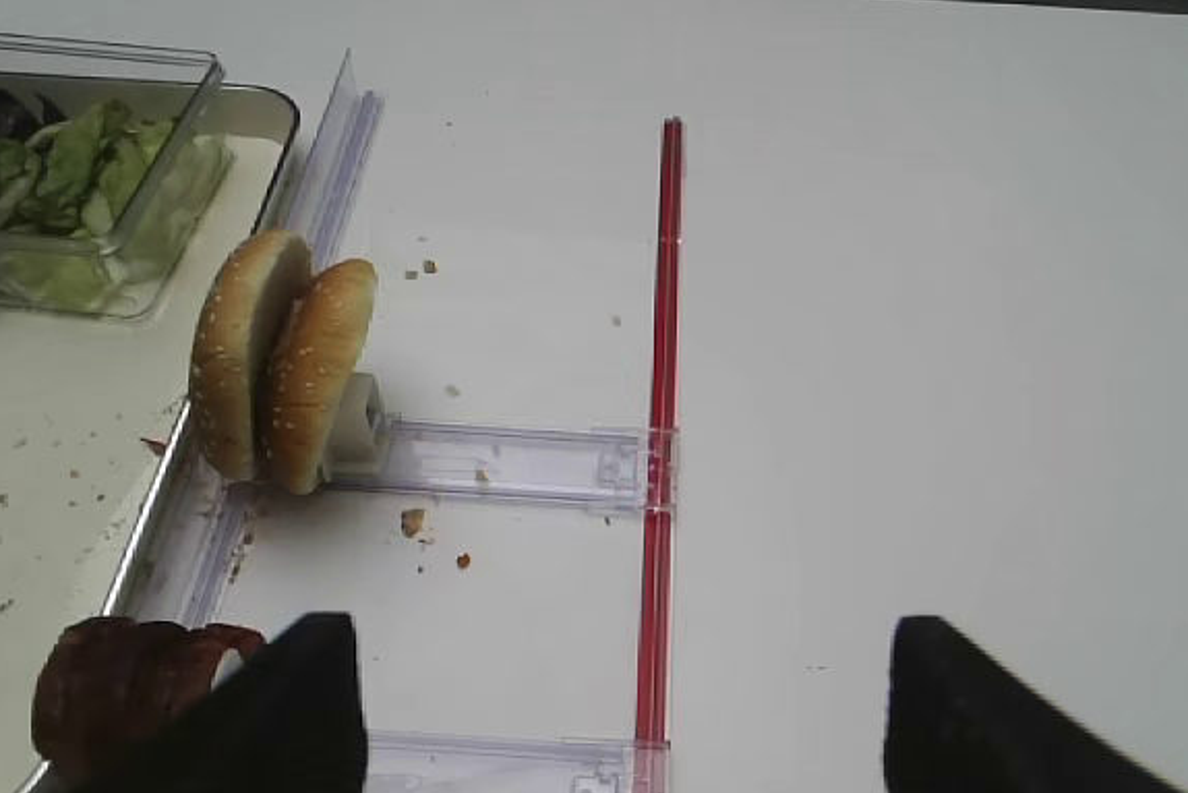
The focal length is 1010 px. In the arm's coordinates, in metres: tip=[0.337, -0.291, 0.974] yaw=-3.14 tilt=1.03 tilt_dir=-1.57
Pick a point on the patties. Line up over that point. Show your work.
Patties: pixel (125, 682)
Spot straight below the gripper: below the image
Offset right in the image ≈ -0.135 m
Offset up in the image ≈ 0.065 m
Image right, in the arm's axes = (cos(yaw), sin(yaw)) = (cos(-3.14), sin(-3.14)) = (-1.000, -0.002)
Image up, in the arm's axes = (-sin(yaw), cos(yaw)) = (0.002, -1.000)
Move = offset right × image right + offset up × image up = -0.135 × (-1.000, -0.002) + 0.065 × (0.002, -1.000) = (0.135, -0.065) m
New position = tip + move = (0.337, -0.291) + (0.135, -0.065) = (0.472, -0.356) m
Length of the move = √(0.135² + (-0.065)²) = 0.150 m
Lined up before the move (within 0.02 m)? 0.150 ≥ 0.02, so no
